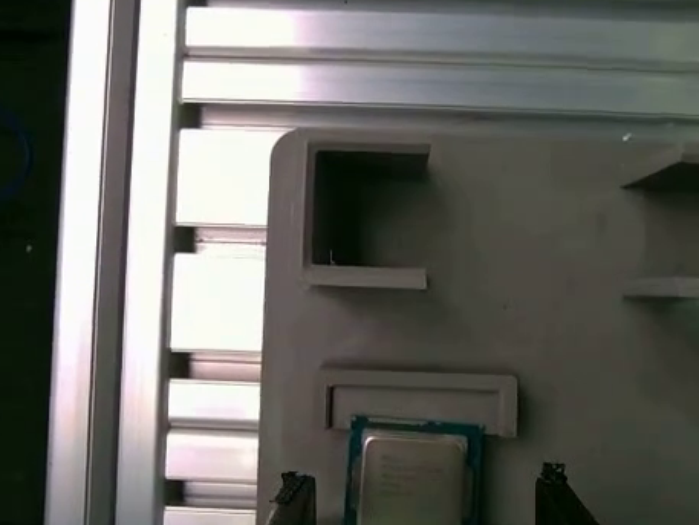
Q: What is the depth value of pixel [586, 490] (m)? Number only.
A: 0.178
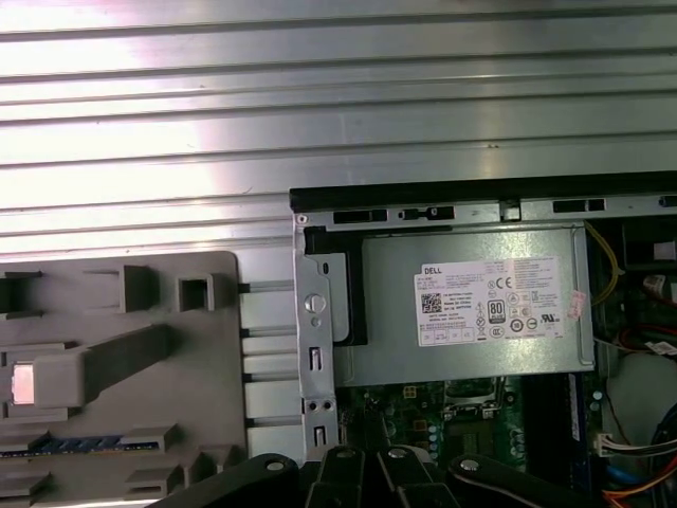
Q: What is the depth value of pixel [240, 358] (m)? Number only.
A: 0.367
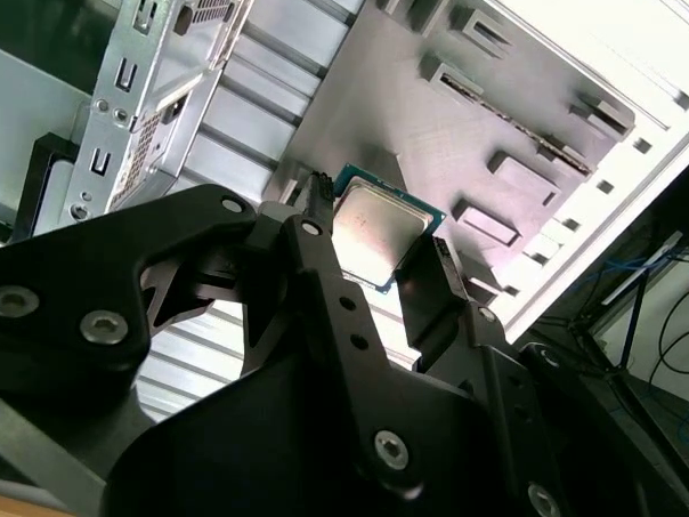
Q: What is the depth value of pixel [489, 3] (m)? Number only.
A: 0.296
